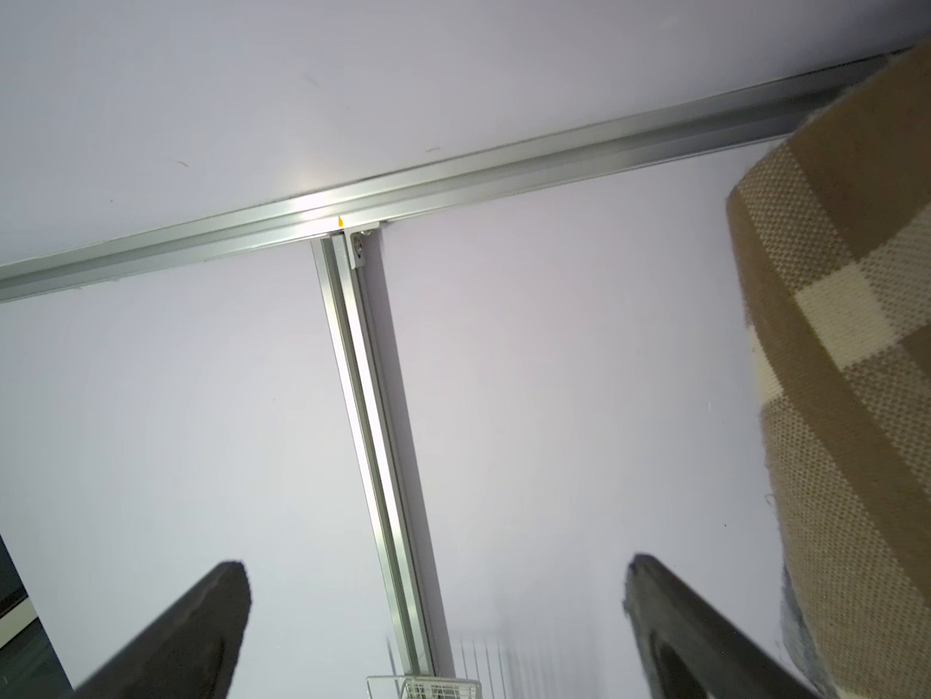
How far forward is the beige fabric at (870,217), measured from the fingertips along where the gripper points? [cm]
Approximately 9.0 cm.

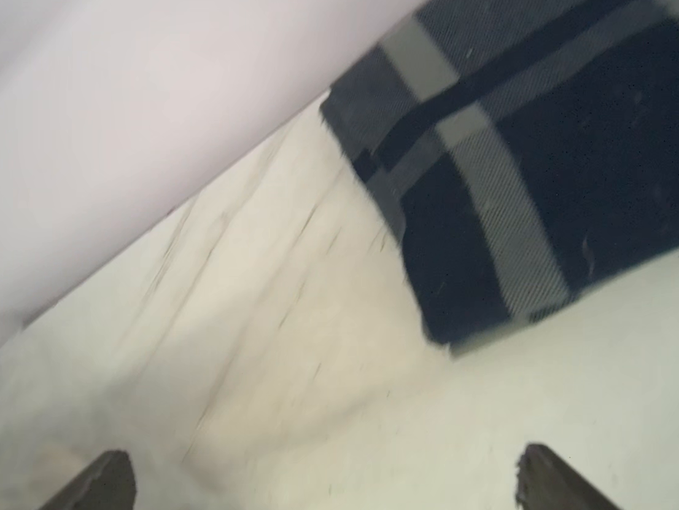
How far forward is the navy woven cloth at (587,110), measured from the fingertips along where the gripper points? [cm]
Approximately 19.7 cm.

